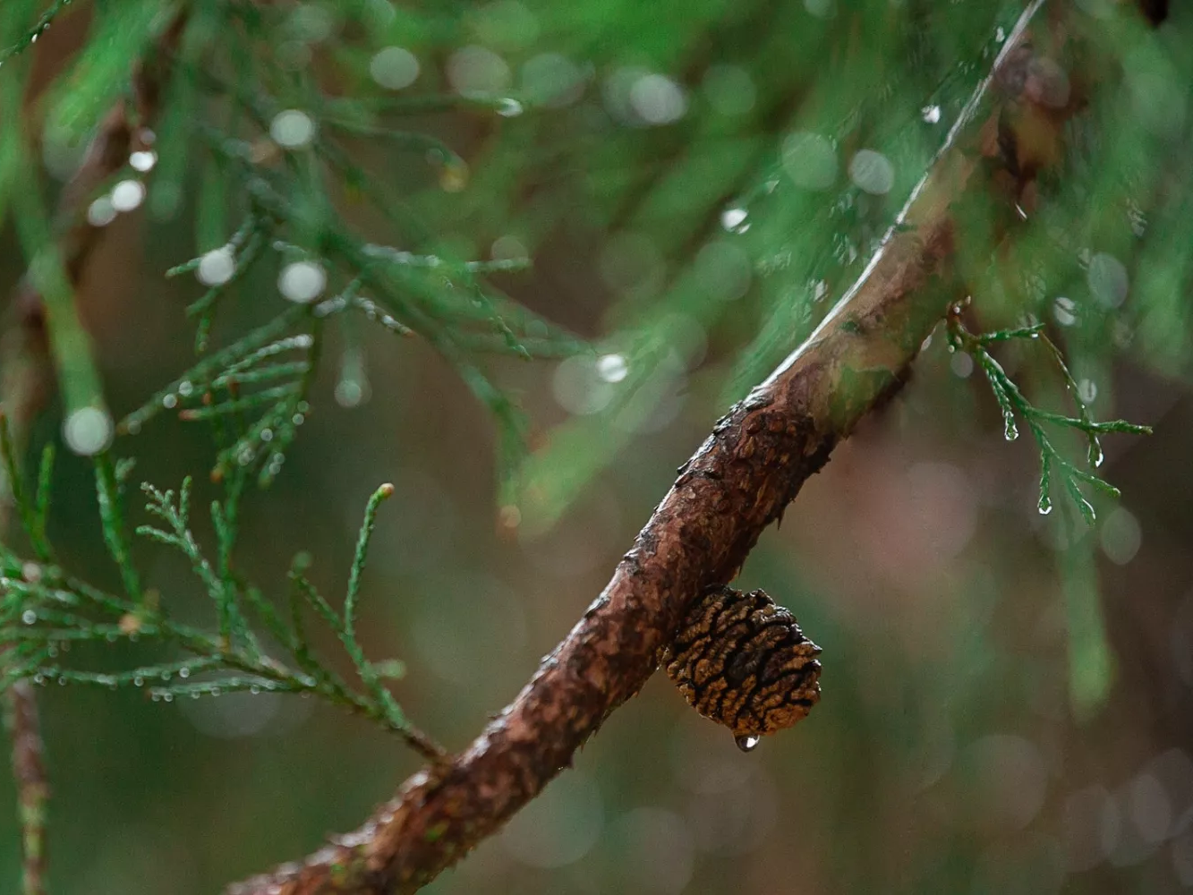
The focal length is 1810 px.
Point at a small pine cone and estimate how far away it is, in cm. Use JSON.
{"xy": [744, 663], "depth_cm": 26.3}
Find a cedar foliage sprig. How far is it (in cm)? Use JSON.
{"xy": [138, 609], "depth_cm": 30.8}
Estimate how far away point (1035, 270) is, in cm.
31.0
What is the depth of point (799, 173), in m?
0.364
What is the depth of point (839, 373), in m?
0.274
